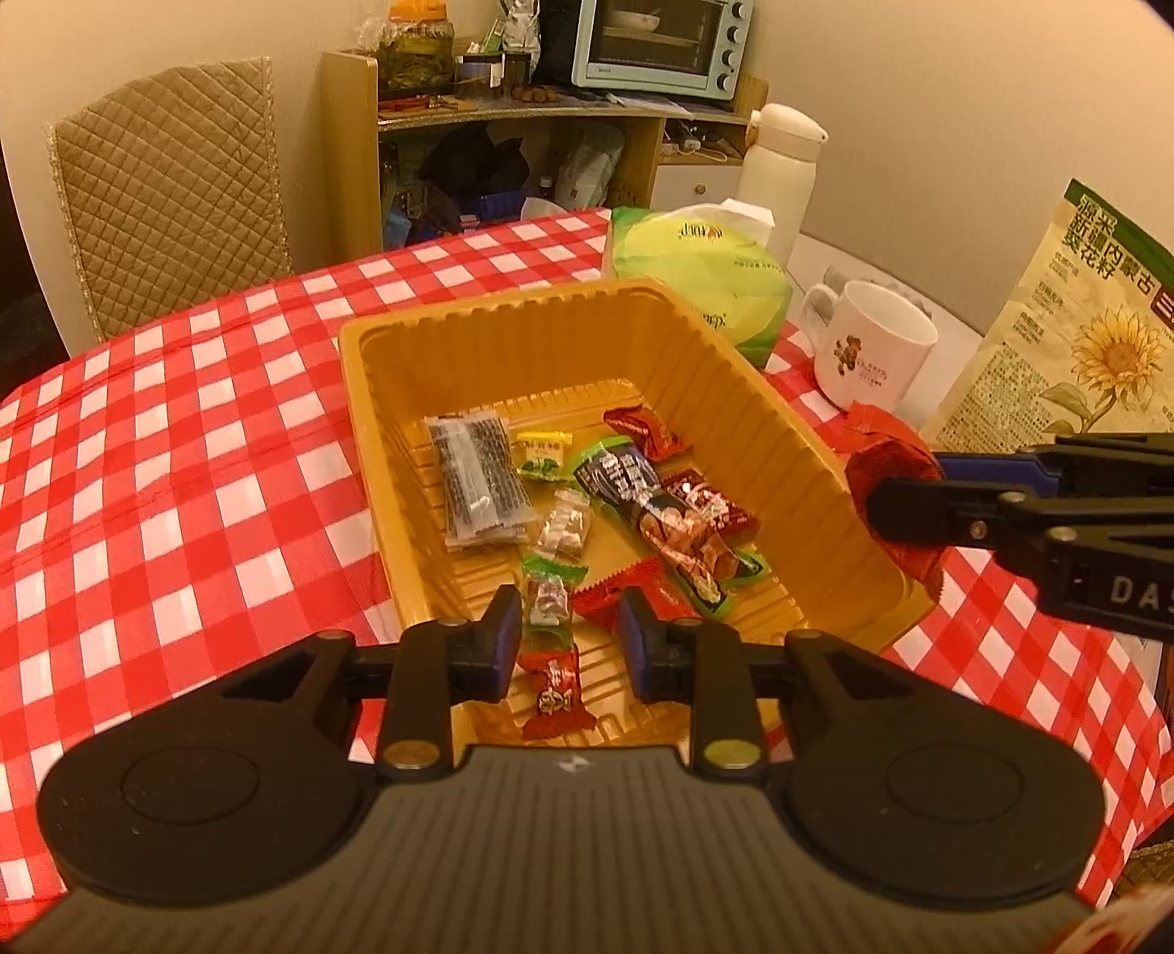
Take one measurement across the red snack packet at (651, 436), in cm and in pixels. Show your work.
Actual size: about 4.4 cm
Endpoints: (618, 408), (674, 455)
Size in pixels = sqrt((674 - 618)^2 + (455 - 408)^2) = 73 px
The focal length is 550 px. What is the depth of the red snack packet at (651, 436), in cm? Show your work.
Distance = focal length * actual size / size in pixels = 550 * 4.4 / 73 = 33.2 cm
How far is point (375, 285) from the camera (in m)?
0.436
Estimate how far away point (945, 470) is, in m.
0.153
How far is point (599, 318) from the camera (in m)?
0.348
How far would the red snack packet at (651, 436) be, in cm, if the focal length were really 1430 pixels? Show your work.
Distance = focal length * actual size / size in pixels = 1430 * 4.4 / 73 = 86.2 cm
